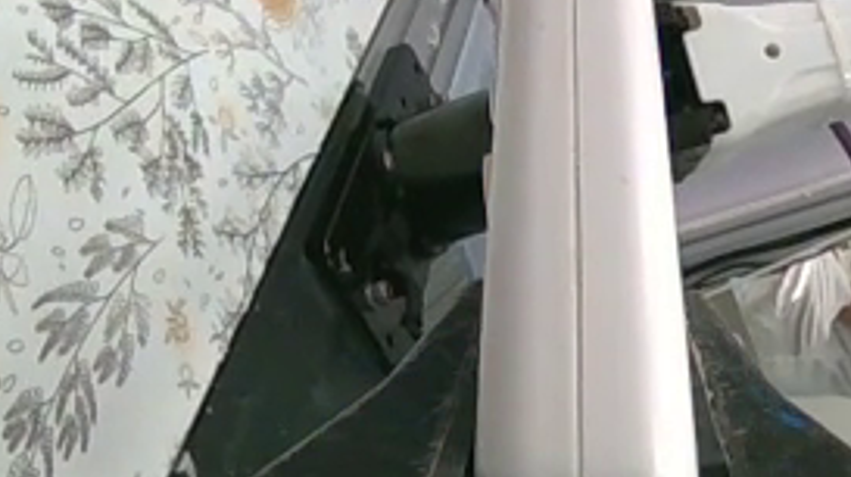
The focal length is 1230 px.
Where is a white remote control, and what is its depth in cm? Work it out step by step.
Position in the image: (581, 344)
Endpoints: (487, 294), (681, 294)
Size in the image = 681 - 487 = 194 px
Actual size ~ 1.6 cm
Depth = focal length * actual size / size in the image = 1230 * 1.6 / 194 = 10.1 cm
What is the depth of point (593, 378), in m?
0.091
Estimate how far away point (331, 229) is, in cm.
48.5
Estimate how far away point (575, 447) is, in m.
0.087
